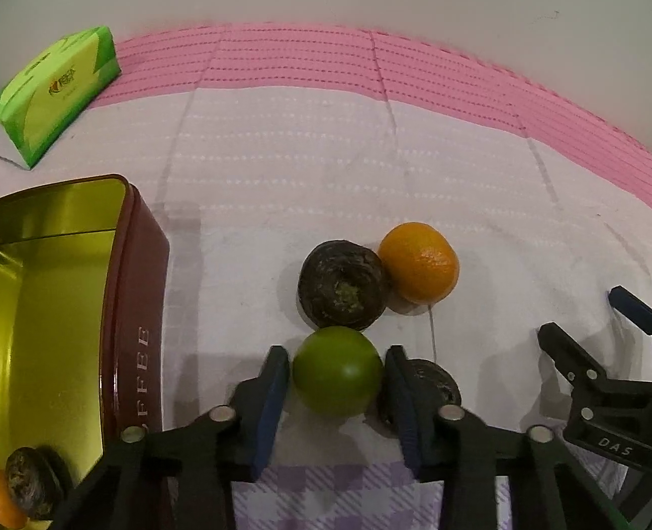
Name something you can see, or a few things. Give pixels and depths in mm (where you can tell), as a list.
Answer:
- pink-and-white cloth (289, 175): 178 mm
- round green fruit (338, 371): 105 mm
- gold-lined red tin (38, 286)
- orange (418, 263): 126 mm

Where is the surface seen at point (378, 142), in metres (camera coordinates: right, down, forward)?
(0.035, -0.084, 0.199)

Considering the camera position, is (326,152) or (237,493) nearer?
(237,493)

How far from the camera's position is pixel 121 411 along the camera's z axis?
83mm

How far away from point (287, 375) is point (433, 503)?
99 millimetres

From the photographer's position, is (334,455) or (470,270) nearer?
(334,455)

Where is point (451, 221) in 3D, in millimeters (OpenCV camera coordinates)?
(77, -27, 179)

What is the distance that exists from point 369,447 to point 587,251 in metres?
0.227

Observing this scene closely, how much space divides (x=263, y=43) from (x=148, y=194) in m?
0.200

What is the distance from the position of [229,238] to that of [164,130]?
4.30 inches

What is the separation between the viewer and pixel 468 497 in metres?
0.045

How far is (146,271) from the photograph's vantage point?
121 mm

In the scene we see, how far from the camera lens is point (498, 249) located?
0.573ft

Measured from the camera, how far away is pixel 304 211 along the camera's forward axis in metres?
0.168

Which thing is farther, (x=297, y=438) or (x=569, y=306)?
(x=569, y=306)

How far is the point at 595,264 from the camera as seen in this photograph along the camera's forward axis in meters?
0.184

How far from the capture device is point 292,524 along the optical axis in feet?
0.334

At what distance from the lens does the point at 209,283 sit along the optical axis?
0.478ft
